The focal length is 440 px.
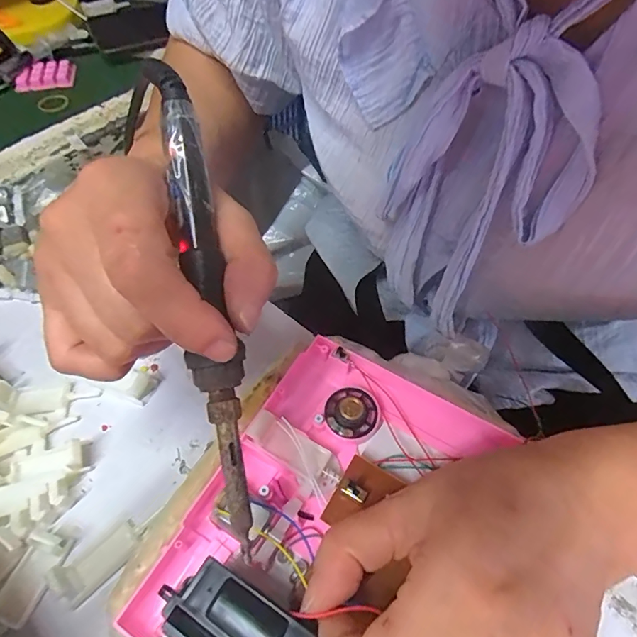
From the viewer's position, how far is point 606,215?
0.656ft

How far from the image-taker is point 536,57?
0.176 meters

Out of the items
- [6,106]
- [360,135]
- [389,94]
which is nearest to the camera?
[389,94]

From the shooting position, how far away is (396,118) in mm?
238

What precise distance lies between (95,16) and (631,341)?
0.684 m

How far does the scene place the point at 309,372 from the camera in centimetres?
25.5

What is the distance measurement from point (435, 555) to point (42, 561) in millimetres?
206

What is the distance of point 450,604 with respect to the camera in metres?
0.124

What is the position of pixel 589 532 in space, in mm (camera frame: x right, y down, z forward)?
(96, 76, 154)

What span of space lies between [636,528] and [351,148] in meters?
0.233

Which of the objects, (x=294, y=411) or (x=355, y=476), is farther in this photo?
(x=294, y=411)

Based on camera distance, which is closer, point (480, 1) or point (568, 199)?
point (480, 1)

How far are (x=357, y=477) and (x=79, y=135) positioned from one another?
400 mm

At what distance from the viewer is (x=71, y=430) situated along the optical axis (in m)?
0.267

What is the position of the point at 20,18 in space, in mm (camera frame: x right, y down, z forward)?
(-356, -359, 525)

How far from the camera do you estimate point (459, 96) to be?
0.196m

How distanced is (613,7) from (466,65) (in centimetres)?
5.3

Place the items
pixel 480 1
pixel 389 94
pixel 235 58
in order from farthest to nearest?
pixel 235 58 → pixel 389 94 → pixel 480 1

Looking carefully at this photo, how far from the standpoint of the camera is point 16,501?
9.01 inches

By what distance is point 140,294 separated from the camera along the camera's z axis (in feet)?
0.442

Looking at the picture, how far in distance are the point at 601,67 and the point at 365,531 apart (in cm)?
20.4

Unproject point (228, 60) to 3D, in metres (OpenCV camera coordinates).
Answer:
(-0.059, -0.171, 0.291)

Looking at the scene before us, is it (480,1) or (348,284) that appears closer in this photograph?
(480,1)
